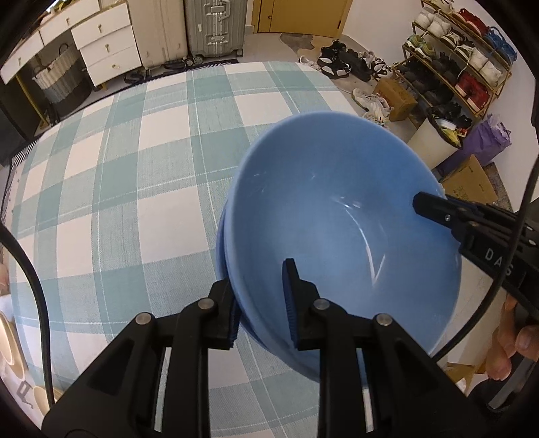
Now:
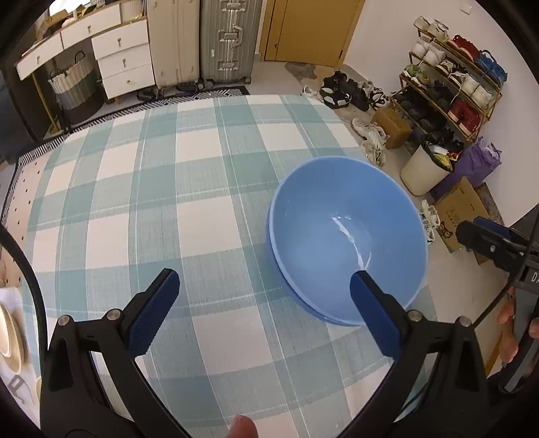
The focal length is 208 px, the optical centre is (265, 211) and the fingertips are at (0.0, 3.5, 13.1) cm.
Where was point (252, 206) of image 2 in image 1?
[221, 198]
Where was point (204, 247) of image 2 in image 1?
[166, 252]
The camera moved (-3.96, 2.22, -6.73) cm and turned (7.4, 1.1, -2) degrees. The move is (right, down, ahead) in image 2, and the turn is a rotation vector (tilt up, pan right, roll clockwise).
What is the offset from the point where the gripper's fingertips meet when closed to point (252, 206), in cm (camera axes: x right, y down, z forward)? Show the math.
Match in image 1: (221, 198)
Lens distortion: small
Without the rotation = (221, 198) rotated by (-7.4, -1.1, 2) degrees = (217, 223)
Parallax in x = 217 − 252 = -35 px
Pixels from centre = 217 − 265 = -48 px
Depth = (focal length × move right − pixels from centre × move ahead) ÷ parallax = (208 × (-3.96) − (-48) × (-6.73)) ÷ (-35) = (-823.68 − 323.04) ÷ (-35) = -1146.72 ÷ (-35) = 32.8 cm
Right of the camera = (x − centre x) × depth ÷ focal length = (252 − 265) × 32.8 ÷ 208 = -2.0 cm
Down from the camera = (y − centre y) × depth ÷ focal length = (206 − 211) × 32.8 ÷ 208 = -0.8 cm
From the fingertips = (right, down, depth) − fingertips = (-2.0, -0.8, 32.8) − (0.0, 3.5, 13.1) = (-2.0, -4.3, 19.7) cm
Would the fingertips close on that exact spot? no
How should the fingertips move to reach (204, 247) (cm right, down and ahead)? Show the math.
Match in image 1: (166, 252)
Lens distortion: too large to triangulate
Depth ≈ 28.4 cm
Right of the camera ≈ -8.6 cm
Down from the camera ≈ 5.2 cm
From the fingertips = (right, down, depth) − fingertips = (-8.6, 5.2, 28.4) − (0.0, 3.5, 13.1) = (-8.6, 1.7, 15.3) cm
Would the fingertips close on that exact spot? no
